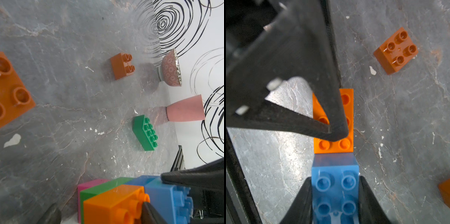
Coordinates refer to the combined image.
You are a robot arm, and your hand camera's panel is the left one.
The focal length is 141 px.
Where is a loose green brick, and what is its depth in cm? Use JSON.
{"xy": [143, 133], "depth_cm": 24.3}
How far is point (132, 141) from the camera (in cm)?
23.7
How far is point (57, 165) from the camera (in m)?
0.116
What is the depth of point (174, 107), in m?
0.483
